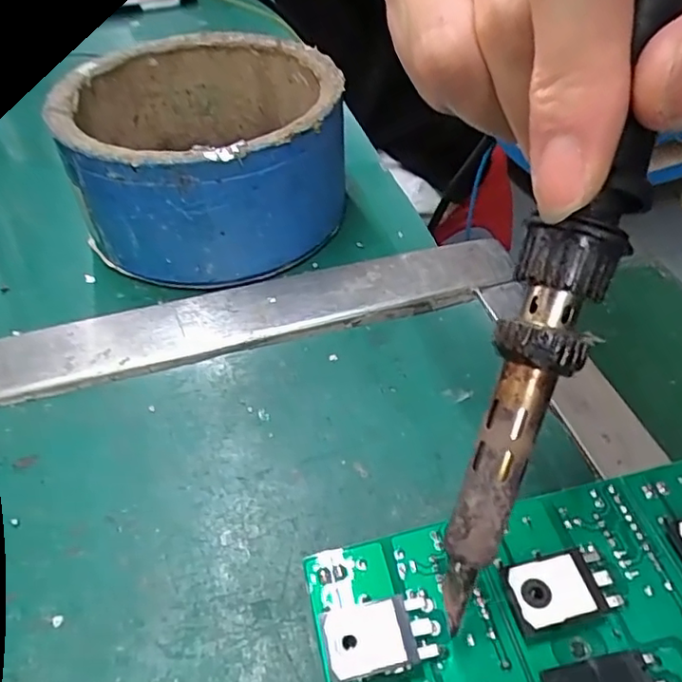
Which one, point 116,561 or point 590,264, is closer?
point 590,264

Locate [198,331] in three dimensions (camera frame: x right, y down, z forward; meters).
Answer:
(-0.057, -0.004, 0.242)

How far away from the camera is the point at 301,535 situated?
0.188 meters

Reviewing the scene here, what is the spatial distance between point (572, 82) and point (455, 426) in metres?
0.131

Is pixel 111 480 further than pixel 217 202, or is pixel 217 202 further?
pixel 217 202

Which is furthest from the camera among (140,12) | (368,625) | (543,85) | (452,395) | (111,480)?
(140,12)

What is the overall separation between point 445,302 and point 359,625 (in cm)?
14.6

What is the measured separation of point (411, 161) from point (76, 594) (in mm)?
620

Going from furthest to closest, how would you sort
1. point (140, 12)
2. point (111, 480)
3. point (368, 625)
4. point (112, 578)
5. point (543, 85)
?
point (140, 12) > point (111, 480) > point (112, 578) > point (368, 625) > point (543, 85)

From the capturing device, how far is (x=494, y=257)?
0.873 ft

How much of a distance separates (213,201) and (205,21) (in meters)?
0.323

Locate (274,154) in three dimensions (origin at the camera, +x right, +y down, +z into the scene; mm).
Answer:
(-25, -69, 224)

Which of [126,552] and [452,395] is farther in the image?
[452,395]

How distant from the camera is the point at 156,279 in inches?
10.17

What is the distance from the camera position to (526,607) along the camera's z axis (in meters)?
0.138

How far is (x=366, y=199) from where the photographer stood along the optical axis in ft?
0.991

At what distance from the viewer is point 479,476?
0.421ft

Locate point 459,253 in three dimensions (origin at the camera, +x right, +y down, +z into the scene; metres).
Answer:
(0.053, -0.039, 0.271)

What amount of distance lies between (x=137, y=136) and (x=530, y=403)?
0.854ft

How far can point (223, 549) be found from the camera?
186 mm

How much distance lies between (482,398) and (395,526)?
0.196 feet

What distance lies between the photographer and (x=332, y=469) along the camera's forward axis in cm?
20.4

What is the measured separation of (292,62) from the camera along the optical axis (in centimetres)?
28.5
